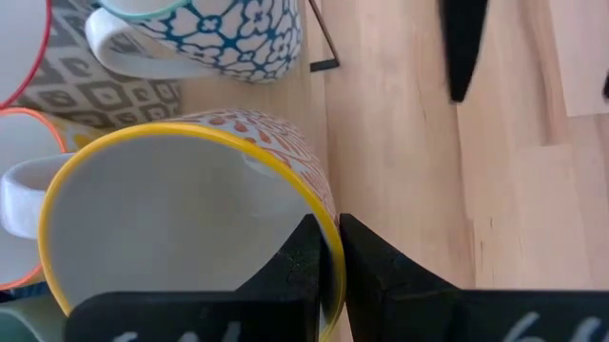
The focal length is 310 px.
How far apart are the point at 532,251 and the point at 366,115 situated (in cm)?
20.9

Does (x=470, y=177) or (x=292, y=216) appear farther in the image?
(x=470, y=177)

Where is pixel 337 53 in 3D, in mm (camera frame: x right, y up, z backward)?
(42, 144, -372)

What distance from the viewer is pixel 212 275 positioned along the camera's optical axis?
13.1 cm

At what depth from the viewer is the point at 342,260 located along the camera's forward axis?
0.08 meters

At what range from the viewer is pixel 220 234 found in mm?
142

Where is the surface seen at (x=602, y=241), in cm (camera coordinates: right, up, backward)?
(26.6, -6.1, -27.0)

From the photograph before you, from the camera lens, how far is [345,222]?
0.10 meters

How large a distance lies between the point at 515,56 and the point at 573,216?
16.4cm

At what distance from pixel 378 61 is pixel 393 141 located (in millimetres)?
96

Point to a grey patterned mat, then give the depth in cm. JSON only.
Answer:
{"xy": [95, 95], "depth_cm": 18.0}

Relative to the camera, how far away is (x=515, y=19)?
31.3cm

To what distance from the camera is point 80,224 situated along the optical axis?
0.10 meters

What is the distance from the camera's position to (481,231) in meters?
0.30

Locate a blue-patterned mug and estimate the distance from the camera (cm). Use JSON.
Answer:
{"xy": [219, 38], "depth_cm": 15.1}

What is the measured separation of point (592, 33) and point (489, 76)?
0.301 feet

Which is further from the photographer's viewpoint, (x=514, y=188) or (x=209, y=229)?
(x=514, y=188)

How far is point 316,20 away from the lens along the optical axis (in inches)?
15.20
